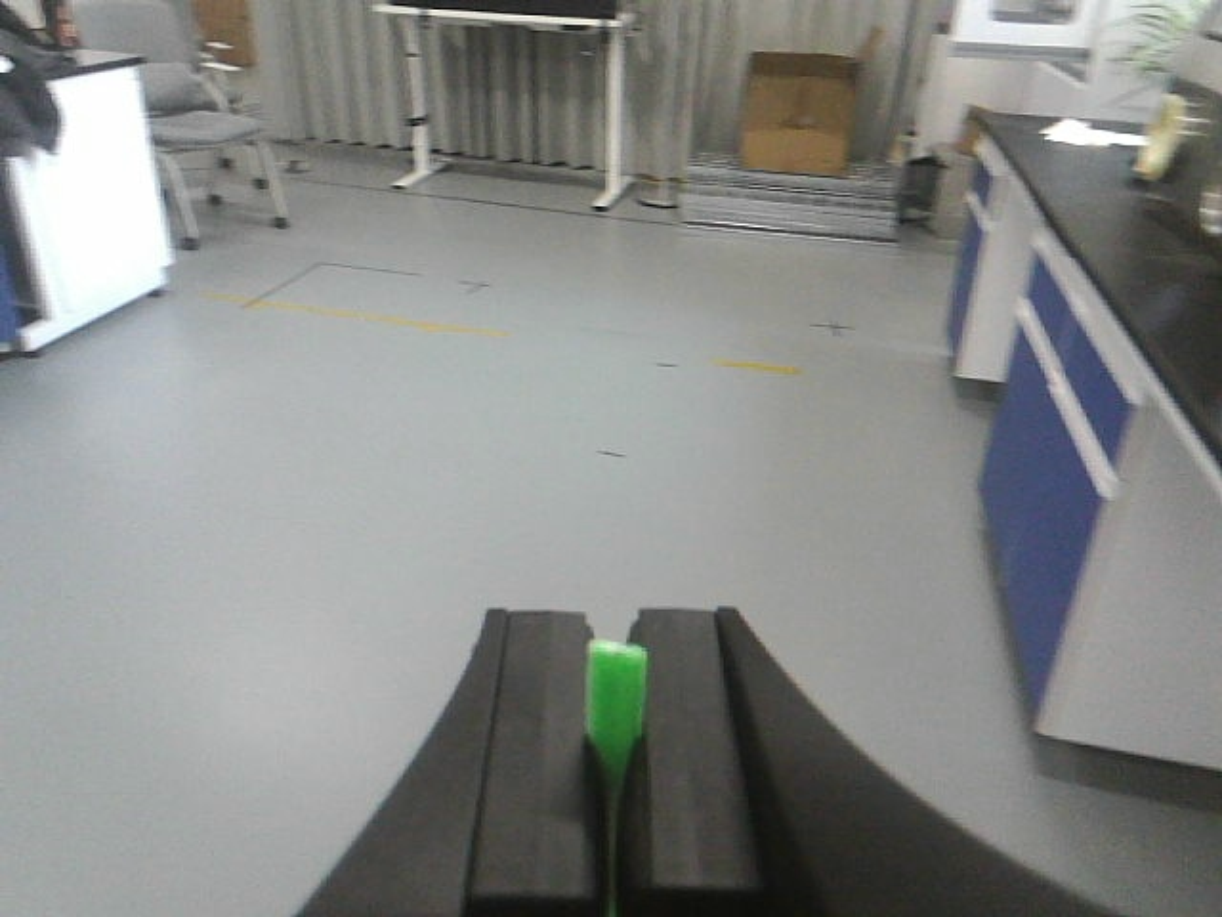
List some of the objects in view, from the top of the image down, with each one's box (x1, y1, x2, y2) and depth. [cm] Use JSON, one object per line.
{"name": "white standing desk", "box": [0, 52, 172, 353], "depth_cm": 279.4}
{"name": "white paper", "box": [1041, 118, 1148, 147], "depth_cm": 239.9}
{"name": "blue and white cabinet", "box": [947, 138, 1039, 382], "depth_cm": 251.2}
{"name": "gray metal step", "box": [680, 155, 899, 241], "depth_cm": 431.9}
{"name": "blue and white cabinet", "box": [980, 227, 1222, 770], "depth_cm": 131.0}

